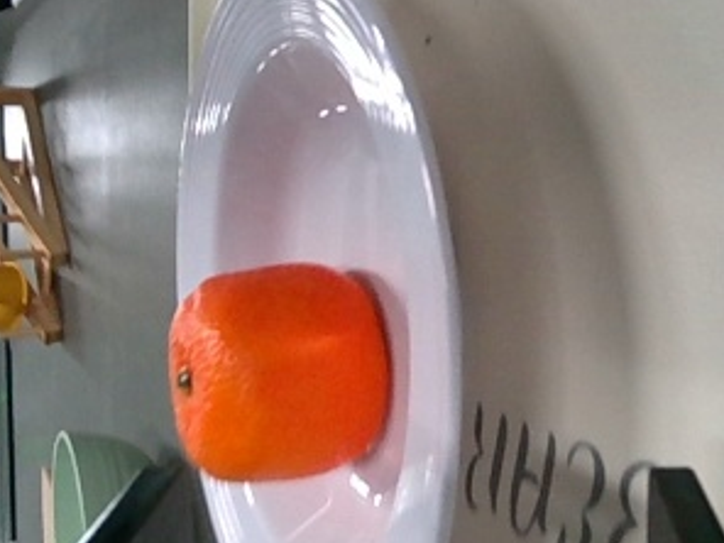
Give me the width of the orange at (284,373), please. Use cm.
about 6.5 cm

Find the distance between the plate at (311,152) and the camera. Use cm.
about 33.2 cm

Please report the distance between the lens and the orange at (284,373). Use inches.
about 10.5 in

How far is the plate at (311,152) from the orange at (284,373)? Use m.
about 0.091 m

